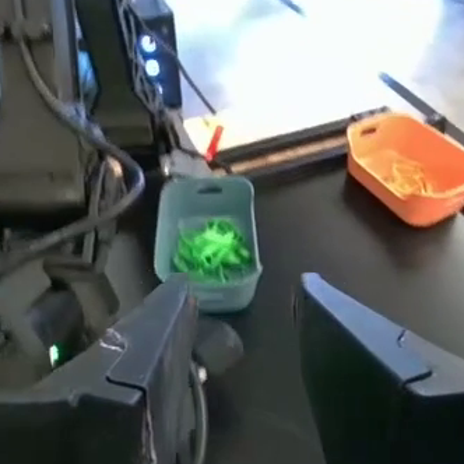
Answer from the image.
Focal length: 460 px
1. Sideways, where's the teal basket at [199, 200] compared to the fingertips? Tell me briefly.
Measured left/right from the fingertips, the teal basket at [199, 200] sits 0.023 m left.
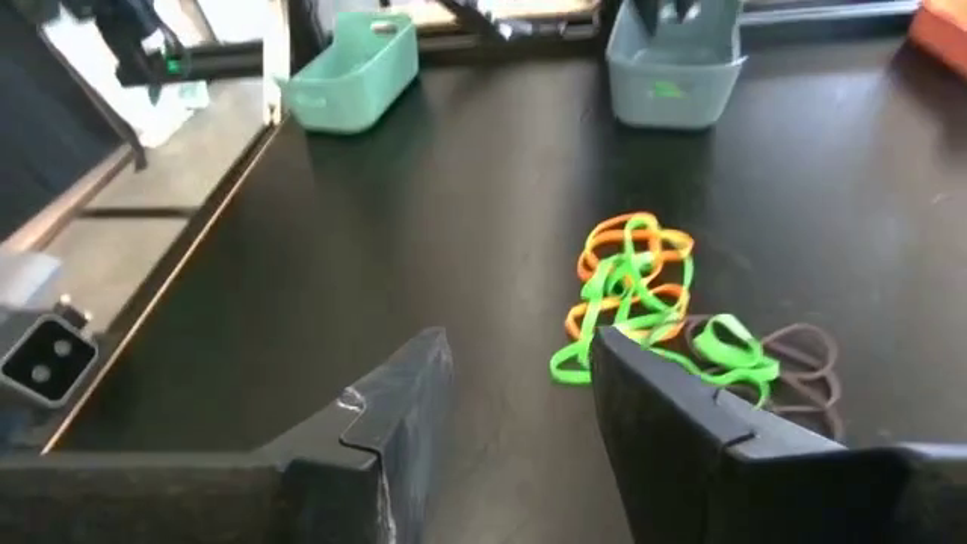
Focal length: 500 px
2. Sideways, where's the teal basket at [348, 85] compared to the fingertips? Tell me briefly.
Measured left/right from the fingertips, the teal basket at [348, 85] sits 0.132 m left.
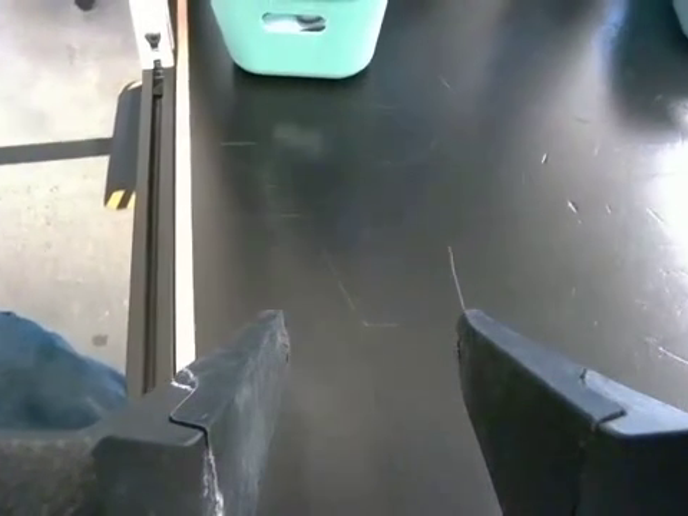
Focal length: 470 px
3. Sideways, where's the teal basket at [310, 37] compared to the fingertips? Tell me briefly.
Measured left/right from the fingertips, the teal basket at [310, 37] sits 0.025 m left.
